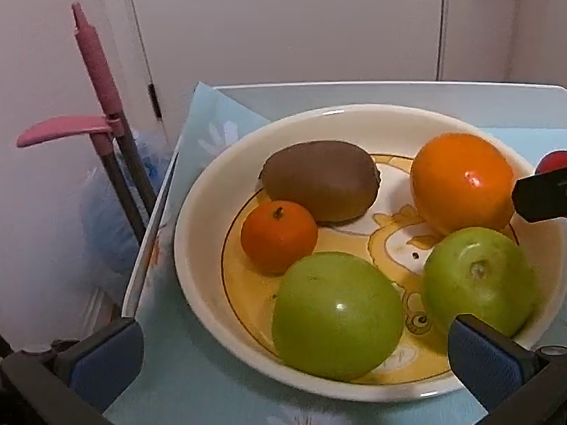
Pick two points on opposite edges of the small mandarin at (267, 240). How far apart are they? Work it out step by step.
True size ~ 3.9 cm
Edge pixels: (246, 257), (308, 211)
Apparent size = sqrt((308 - 246)**2 + (257 - 211)**2) = 77 px
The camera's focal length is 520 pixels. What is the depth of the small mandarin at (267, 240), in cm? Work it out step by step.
Distance = focal length * true size / apparent size = 520 * 3.9 / 77 = 26.3 cm
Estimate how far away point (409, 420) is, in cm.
21.2
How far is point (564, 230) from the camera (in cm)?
23.8
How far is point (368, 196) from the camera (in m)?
0.280
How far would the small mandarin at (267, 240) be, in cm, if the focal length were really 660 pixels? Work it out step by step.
Distance = focal length * true size / apparent size = 660 * 3.9 / 77 = 33.4 cm
